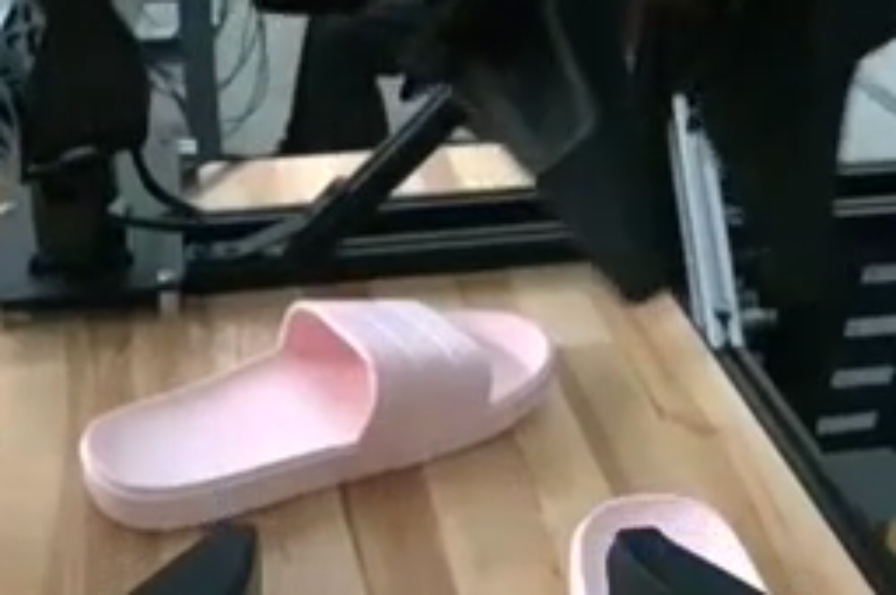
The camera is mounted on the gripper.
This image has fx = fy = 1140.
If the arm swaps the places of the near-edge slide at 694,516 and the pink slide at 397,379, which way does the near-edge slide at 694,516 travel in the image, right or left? Left.
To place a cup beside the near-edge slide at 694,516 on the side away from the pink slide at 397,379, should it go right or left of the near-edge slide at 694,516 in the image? Right.
